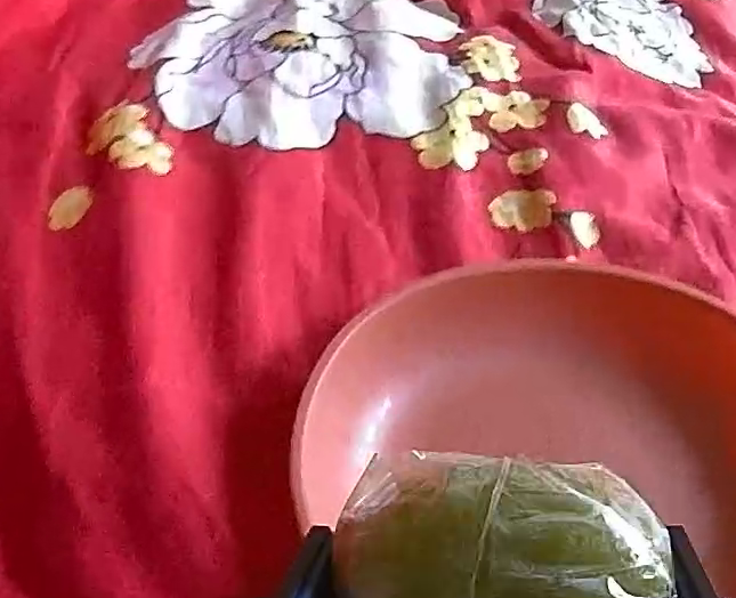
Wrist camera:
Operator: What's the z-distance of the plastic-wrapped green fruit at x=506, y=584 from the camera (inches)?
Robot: Approx. 3.4 inches
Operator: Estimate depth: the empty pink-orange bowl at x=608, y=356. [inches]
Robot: Approx. 8.2 inches
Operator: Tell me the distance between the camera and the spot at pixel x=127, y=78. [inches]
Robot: Approx. 10.8 inches
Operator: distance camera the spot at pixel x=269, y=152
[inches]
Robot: Approx. 9.8 inches
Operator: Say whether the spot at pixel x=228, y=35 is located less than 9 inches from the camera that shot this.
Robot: Nope
